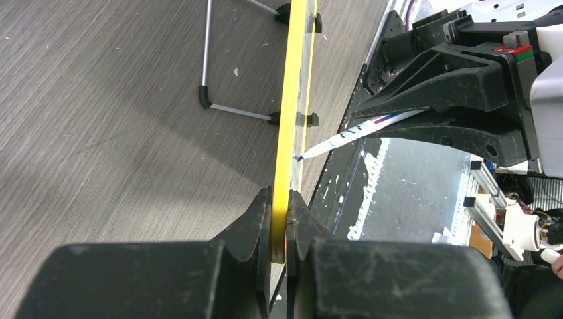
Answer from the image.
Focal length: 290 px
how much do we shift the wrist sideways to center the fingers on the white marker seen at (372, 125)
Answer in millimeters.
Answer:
right 73 mm
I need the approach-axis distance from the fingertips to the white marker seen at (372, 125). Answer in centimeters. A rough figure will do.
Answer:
8 cm
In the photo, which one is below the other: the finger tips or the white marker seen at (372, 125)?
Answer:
the finger tips
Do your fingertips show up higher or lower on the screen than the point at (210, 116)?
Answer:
lower
